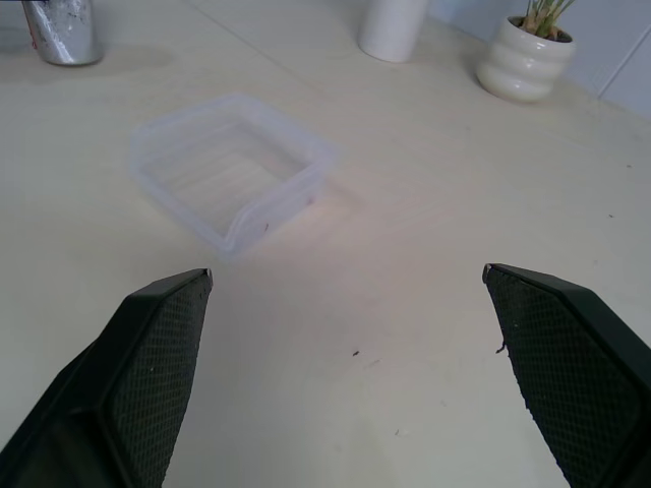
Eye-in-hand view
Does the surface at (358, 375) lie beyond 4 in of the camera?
Yes.
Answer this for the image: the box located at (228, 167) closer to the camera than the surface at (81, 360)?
No.
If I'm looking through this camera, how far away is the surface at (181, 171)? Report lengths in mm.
297 mm.
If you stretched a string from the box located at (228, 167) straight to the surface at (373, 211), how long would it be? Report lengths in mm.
117 mm.
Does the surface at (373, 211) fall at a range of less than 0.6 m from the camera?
Yes.
